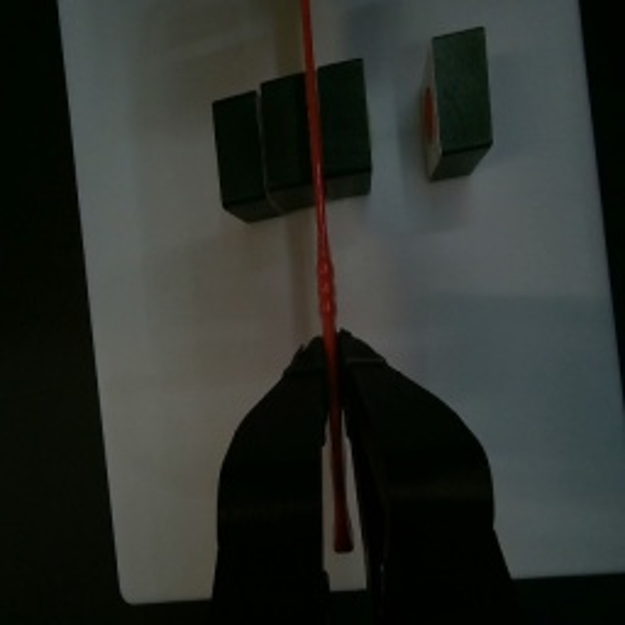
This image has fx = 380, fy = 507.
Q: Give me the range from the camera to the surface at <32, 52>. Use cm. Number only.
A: 21.2
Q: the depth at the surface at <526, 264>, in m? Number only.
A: 0.174
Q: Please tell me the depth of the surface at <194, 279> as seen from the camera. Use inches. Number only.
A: 7.9
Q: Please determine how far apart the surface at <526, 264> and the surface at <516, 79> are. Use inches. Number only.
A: 2.5
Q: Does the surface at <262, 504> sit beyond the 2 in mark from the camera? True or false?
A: True
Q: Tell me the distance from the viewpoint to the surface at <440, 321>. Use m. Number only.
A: 0.182
